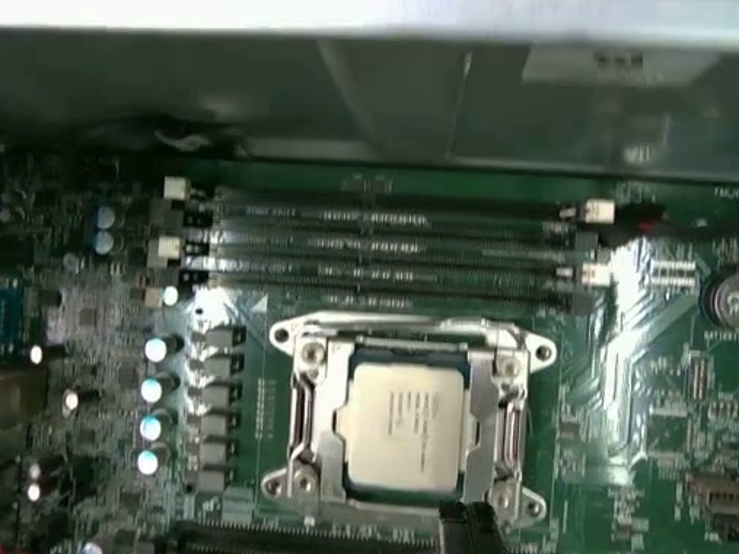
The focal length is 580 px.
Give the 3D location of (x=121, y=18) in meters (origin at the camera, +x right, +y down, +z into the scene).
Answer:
(-0.029, -0.030, 0.067)

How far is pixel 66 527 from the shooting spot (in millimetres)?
217

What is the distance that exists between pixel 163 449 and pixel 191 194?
3.66 inches

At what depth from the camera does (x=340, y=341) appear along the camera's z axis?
0.20m

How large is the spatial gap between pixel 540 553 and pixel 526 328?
8.3 cm

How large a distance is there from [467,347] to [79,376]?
0.14 m

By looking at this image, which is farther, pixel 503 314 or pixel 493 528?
pixel 503 314

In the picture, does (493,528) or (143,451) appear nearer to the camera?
(493,528)

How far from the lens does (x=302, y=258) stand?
0.677ft

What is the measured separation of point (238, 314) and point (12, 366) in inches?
3.20

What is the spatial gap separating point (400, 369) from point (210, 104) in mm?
107

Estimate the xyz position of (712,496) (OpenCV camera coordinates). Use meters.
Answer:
(0.118, 0.076, 0.197)

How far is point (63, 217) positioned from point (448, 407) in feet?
0.50

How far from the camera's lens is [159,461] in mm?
213

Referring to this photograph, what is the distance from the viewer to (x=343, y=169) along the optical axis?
8.02 inches

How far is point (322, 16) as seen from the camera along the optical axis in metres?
0.06

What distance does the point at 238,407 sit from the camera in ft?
0.69

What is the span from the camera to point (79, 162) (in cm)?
20.9

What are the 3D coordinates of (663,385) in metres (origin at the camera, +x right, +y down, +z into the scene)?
(0.105, 0.039, 0.204)

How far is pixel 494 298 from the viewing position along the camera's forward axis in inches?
8.10
